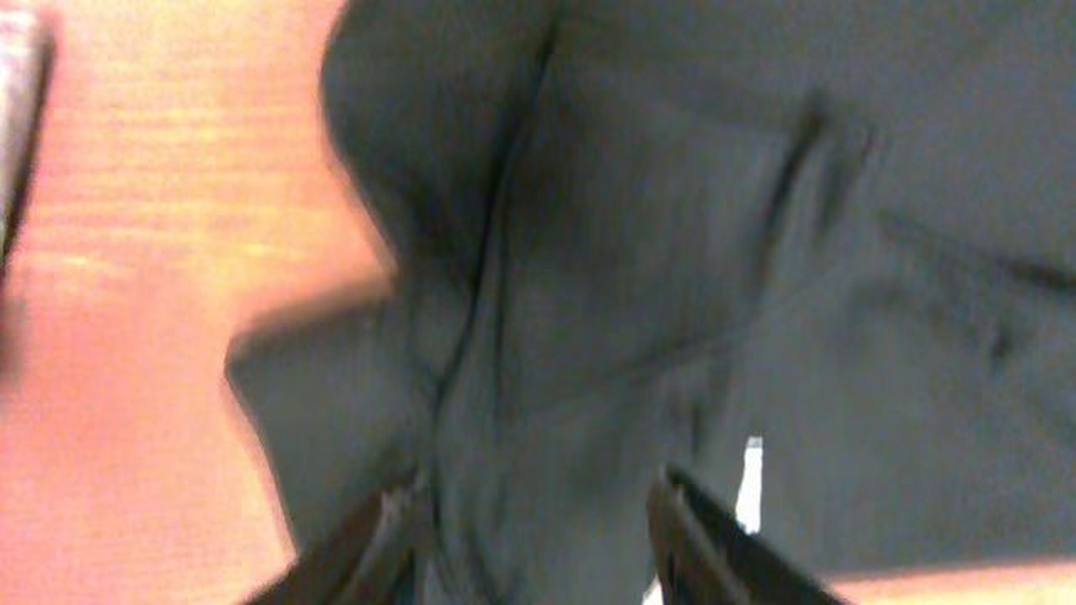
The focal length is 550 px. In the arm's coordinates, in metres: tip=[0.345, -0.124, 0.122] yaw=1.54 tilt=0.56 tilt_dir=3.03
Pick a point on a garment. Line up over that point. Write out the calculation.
Garment: pixel (718, 199)
Spot straight below the gripper: (521, 417)
Gap right in the picture ≈ 0.083 m
Gap up in the picture ≈ 0.094 m
Picture right, in the arm's axes = (cos(yaw), sin(yaw)) = (cos(1.54), sin(1.54)) = (0.031, 1.000)
Picture up, in the arm's axes = (-sin(yaw), cos(yaw)) = (-1.000, 0.031)
Move = gap right * picture right + gap up * picture up = 0.083 * (0.031, 1.000) + 0.094 * (-1.000, 0.031) = (-0.091, 0.086) m
Goal = tip + move = (0.345, -0.124) + (-0.091, 0.086) = (0.254, -0.038) m
Length of the move = sqrt((-0.091)^2 + 0.086^2) = 0.125 m
Lined up to begin with (within 0.02 m)? 0.125 >= 0.02, so no
